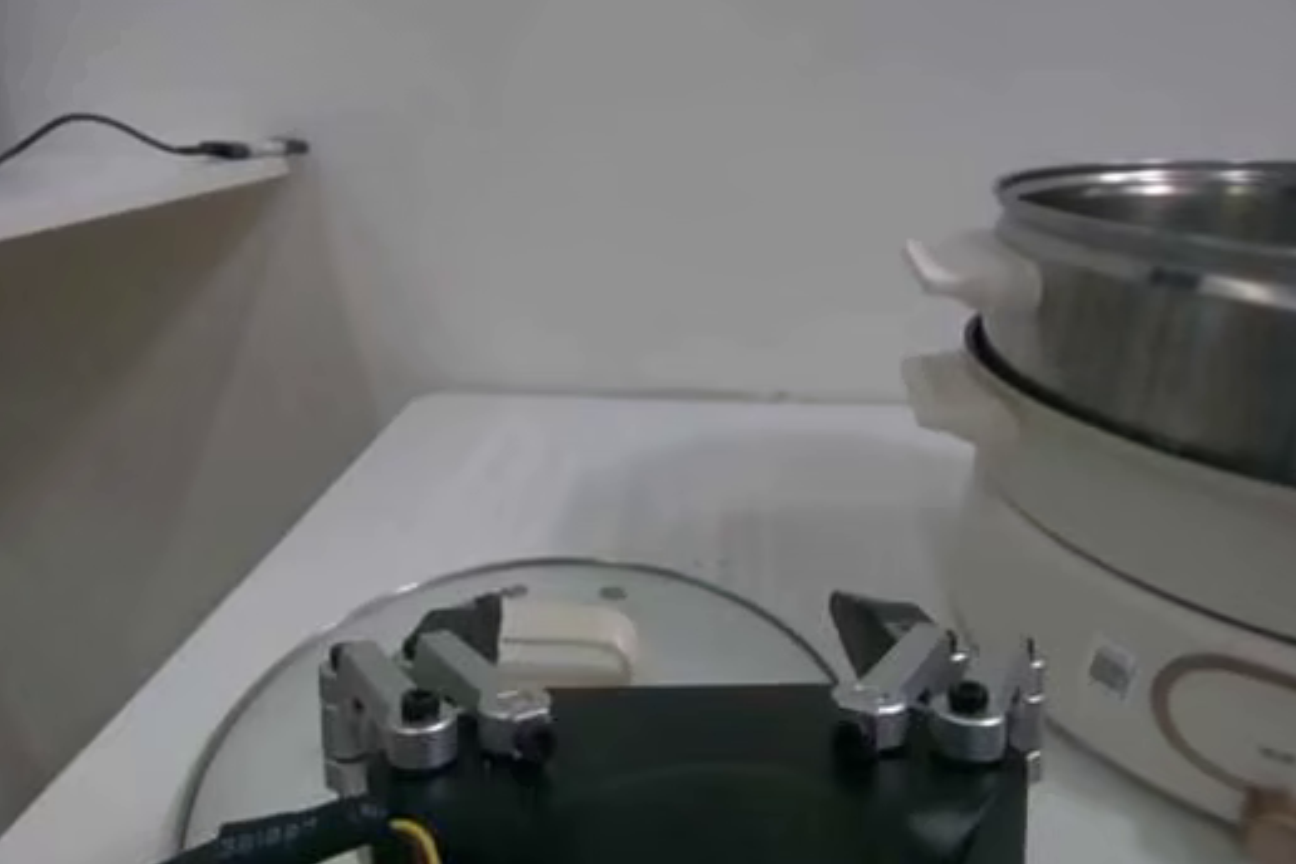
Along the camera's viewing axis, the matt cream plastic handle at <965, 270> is 33.6 cm out.
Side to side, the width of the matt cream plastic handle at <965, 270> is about 4.5 cm.
